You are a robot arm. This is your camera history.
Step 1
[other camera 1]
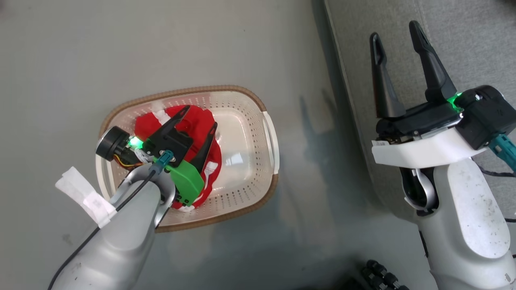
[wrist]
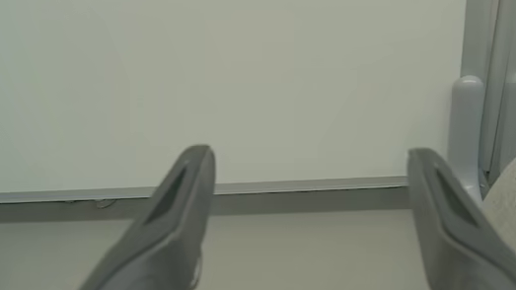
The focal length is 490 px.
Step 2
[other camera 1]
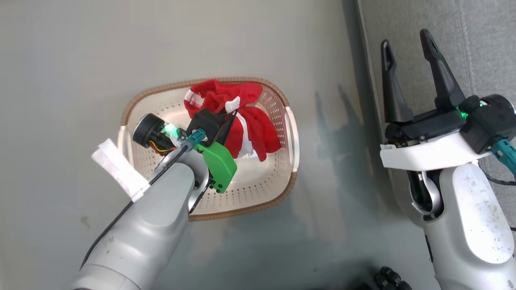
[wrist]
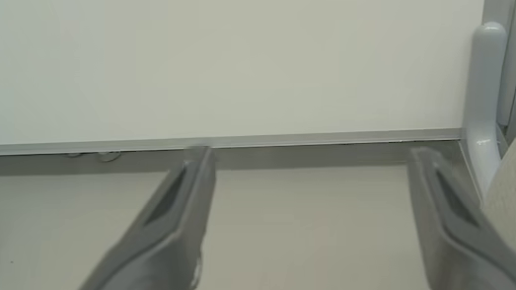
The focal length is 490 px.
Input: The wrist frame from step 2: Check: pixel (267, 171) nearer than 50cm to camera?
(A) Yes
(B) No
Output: B
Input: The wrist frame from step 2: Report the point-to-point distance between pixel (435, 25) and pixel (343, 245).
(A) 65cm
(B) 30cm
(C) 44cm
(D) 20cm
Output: B
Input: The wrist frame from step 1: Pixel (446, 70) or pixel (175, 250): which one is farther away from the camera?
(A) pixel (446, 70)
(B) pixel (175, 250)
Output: A
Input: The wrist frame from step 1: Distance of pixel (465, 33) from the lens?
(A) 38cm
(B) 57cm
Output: B
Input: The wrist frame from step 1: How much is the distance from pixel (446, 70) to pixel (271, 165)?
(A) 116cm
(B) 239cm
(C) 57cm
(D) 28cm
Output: D
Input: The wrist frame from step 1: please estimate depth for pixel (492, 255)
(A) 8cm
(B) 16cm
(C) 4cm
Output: A
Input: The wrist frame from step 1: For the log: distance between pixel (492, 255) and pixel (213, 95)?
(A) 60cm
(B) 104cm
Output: A
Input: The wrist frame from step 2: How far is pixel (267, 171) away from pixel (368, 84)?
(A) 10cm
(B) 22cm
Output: B
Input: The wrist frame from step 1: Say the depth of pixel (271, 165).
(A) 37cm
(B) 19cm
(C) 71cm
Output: C
